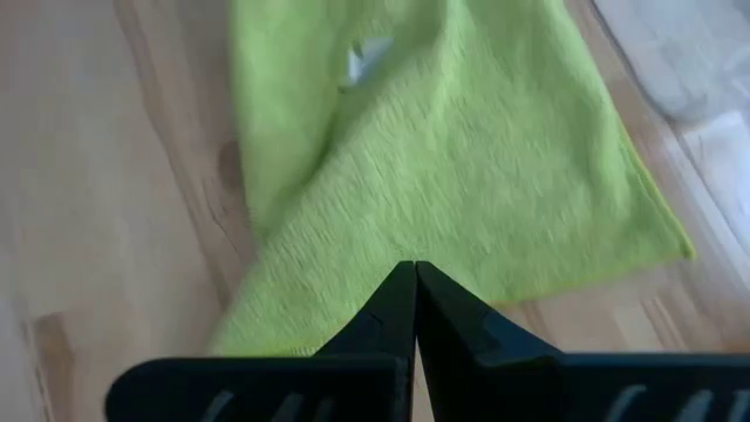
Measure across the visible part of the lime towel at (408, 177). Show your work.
Actual span ≈ 22.4 cm
Edges: (245, 177), (649, 177)
Span in the image = 649 - 245 = 404 px
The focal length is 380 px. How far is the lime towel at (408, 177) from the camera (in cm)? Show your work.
Depth = focal length · actual span / span in the image = 380 · 22.4 / 404 = 21.1 cm
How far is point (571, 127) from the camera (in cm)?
21.4
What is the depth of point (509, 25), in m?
0.222
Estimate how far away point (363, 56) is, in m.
0.218
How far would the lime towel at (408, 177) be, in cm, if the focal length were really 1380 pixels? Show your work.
Depth = focal length · actual span / span in the image = 1380 · 22.4 / 404 = 76.5 cm
